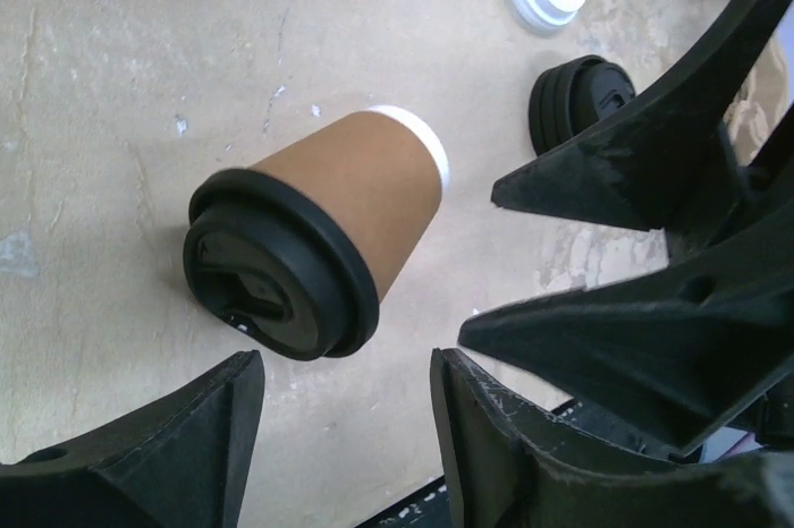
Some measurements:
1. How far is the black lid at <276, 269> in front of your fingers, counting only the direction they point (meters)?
0.032 m
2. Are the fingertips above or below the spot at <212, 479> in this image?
Above
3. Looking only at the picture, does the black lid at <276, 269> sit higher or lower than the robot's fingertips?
Higher
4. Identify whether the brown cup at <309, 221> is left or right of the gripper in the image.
Left
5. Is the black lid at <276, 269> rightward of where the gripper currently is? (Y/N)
N
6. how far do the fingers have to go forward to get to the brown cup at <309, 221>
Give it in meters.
0.041 m
